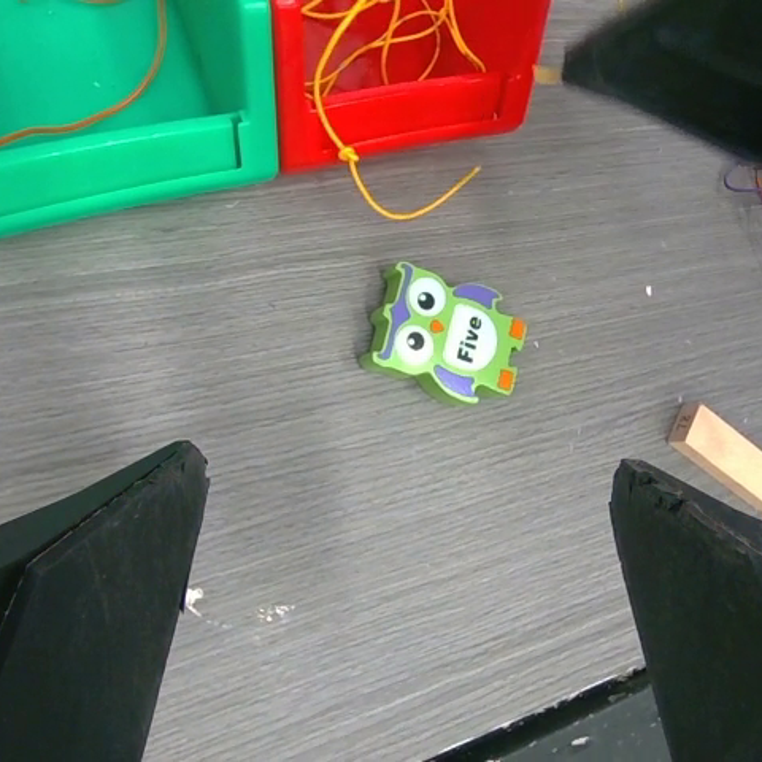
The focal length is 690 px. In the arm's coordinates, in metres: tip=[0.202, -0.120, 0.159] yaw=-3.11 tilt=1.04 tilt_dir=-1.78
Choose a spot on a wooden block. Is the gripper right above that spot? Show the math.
Wooden block: pixel (716, 448)
Where the gripper would land: (274, 468)
Offset right in the picture: about 0.232 m
Offset up in the picture: about 0.010 m
Picture right, in the arm's axes = (cos(yaw), sin(yaw)) = (cos(-3.11), sin(-3.11)) = (-1.000, -0.032)
Picture up, in the arm's axes = (-sin(yaw), cos(yaw)) = (0.032, -1.000)
Move = offset right * picture right + offset up * picture up = 0.232 * (-1.000, -0.032) + 0.010 * (0.032, -1.000) = (-0.232, -0.017) m
Goal = tip + move = (0.202, -0.120) + (-0.232, -0.017) = (-0.030, -0.137) m
Length of the move = sqrt((-0.232)^2 + (-0.017)^2) = 0.233 m
Lined up (within 0.02 m)? 0.233 >= 0.02, so no
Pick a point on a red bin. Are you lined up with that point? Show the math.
Red bin: pixel (464, 103)
Where the gripper would land: (274, 468)
Offset right in the picture: about 0.069 m
Offset up in the picture: about 0.155 m
Picture right, in the arm's axes = (cos(yaw), sin(yaw)) = (cos(-3.11), sin(-3.11)) = (-1.000, -0.032)
Picture up, in the arm's axes = (-sin(yaw), cos(yaw)) = (0.032, -1.000)
Move = offset right * picture right + offset up * picture up = 0.069 * (-1.000, -0.032) + 0.155 * (0.032, -1.000) = (-0.064, -0.157) m
Goal = tip + move = (0.202, -0.120) + (-0.064, -0.157) = (0.138, -0.277) m
Length of the move = sqrt((-0.064)^2 + (-0.157)^2) = 0.170 m
Lined up (within 0.02 m)? 0.170 >= 0.02, so no
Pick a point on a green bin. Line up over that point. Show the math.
Green bin: pixel (30, 62)
Where the gripper would land: (274, 468)
Offset right in the picture: about -0.101 m
Offset up in the picture: about 0.157 m
Picture right, in the arm's axes = (cos(yaw), sin(yaw)) = (cos(-3.11), sin(-3.11)) = (-1.000, -0.032)
Picture up, in the arm's axes = (-sin(yaw), cos(yaw)) = (0.032, -1.000)
Move = offset right * picture right + offset up * picture up = -0.101 * (-1.000, -0.032) + 0.157 * (0.032, -1.000) = (0.106, -0.154) m
Goal = tip + move = (0.202, -0.120) + (0.106, -0.154) = (0.308, -0.274) m
Length of the move = sqrt(0.106^2 + (-0.154)^2) = 0.187 m
Lined up before the move (within 0.02 m)? 0.187 >= 0.02, so no
